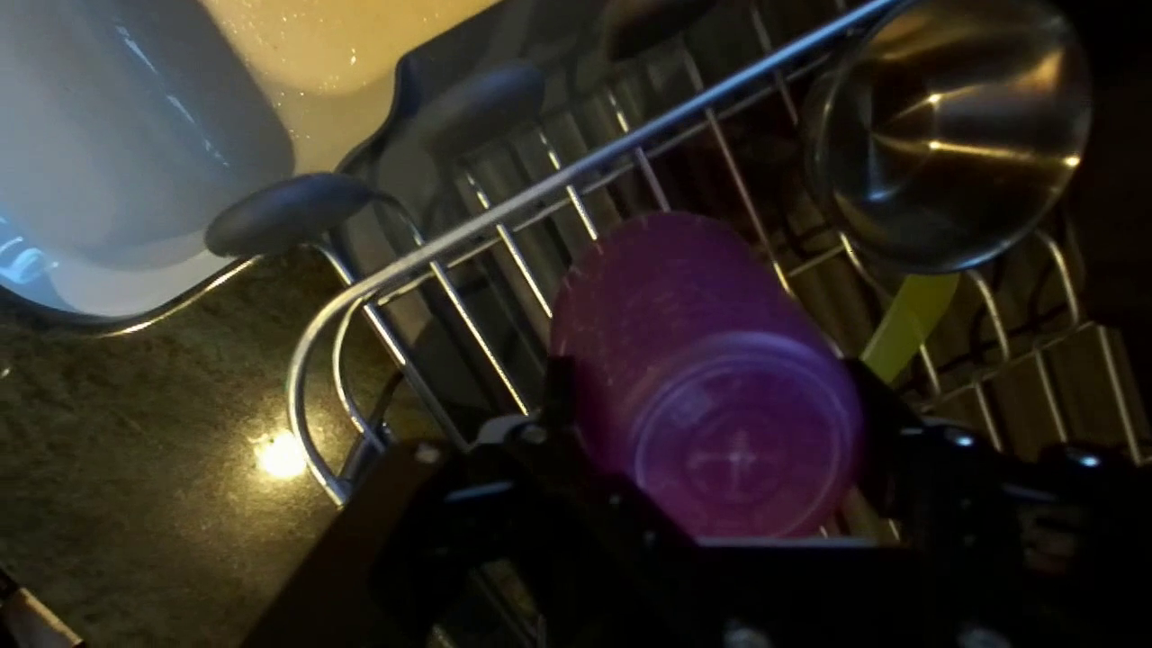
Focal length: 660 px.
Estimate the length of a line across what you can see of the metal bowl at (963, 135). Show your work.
Real size ~ 8.5 cm
Edges: (805, 137), (1088, 137)
Size in pixels = 1088 - 805 = 283 px
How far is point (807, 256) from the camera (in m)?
0.287
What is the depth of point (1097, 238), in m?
0.249
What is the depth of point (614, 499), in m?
0.096
